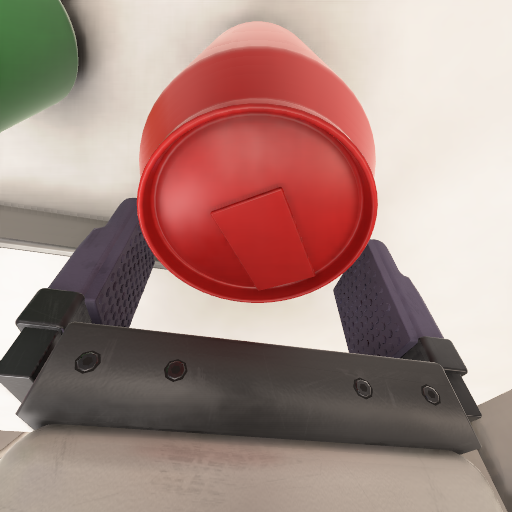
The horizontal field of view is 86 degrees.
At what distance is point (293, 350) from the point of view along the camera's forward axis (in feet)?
0.223

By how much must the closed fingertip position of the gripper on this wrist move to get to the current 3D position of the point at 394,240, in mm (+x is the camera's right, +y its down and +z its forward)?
(93, -8, 50)

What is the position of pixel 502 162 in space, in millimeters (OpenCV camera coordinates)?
(130, -49, 145)

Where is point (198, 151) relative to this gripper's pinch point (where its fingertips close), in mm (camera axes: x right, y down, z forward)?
(-8, -14, -88)

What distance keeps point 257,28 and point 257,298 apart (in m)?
0.071

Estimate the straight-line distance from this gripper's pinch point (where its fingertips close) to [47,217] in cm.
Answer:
12.8

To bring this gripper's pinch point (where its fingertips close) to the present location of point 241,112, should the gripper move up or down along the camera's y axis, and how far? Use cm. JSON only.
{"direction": "up", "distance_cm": 1.7}

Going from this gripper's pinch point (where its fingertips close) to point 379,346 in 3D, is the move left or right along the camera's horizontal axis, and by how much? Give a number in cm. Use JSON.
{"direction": "right", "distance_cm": 4.7}

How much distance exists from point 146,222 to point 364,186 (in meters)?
0.039

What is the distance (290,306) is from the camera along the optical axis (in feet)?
0.760

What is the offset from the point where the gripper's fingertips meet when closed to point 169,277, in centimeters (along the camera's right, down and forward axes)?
(-6.5, 1.9, 7.6)

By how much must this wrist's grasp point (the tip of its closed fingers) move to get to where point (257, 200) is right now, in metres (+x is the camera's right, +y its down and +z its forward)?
(0.001, -0.008, -0.083)

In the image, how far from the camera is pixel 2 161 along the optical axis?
0.478ft

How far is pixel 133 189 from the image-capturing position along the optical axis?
6.17 inches

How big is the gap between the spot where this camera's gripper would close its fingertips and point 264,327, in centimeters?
14.1

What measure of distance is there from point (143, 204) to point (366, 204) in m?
0.039

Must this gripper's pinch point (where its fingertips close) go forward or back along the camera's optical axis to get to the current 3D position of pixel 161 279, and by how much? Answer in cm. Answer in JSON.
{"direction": "forward", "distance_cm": 7.8}

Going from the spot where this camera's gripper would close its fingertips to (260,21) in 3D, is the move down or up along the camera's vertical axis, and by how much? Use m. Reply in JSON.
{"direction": "up", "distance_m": 0.080}

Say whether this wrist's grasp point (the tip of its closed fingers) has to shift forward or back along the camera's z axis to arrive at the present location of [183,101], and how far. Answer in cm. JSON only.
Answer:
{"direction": "back", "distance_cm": 8.8}

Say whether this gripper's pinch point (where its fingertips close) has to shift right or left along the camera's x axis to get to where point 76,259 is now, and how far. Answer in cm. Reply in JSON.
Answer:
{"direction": "left", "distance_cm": 5.3}
